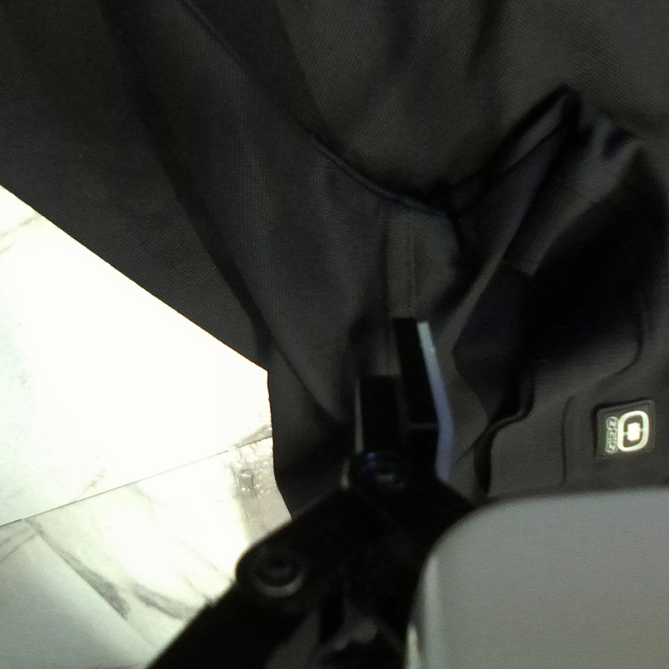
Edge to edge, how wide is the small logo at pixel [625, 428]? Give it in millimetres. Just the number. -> 21
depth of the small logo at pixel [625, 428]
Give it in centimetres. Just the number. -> 24
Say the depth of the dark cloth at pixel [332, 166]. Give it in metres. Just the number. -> 0.19
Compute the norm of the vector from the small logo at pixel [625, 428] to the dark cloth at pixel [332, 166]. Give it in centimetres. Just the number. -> 14
